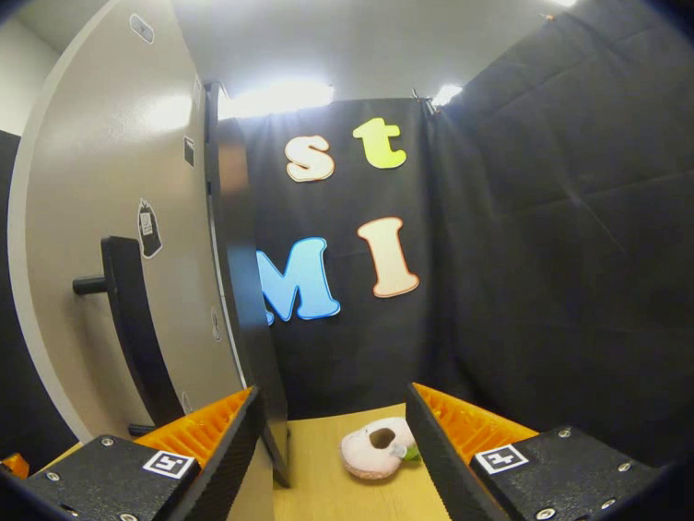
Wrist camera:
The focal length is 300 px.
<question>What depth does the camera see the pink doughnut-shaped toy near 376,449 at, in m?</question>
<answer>about 0.529 metres</answer>
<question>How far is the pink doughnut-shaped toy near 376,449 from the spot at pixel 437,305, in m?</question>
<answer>about 0.562 metres</answer>
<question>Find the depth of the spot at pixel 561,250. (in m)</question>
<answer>about 0.568 metres</answer>
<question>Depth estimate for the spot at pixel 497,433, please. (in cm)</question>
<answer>about 8.2 centimetres</answer>
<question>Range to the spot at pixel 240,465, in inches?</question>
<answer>about 3.4 inches</answer>
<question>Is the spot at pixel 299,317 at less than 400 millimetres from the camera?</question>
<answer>no</answer>
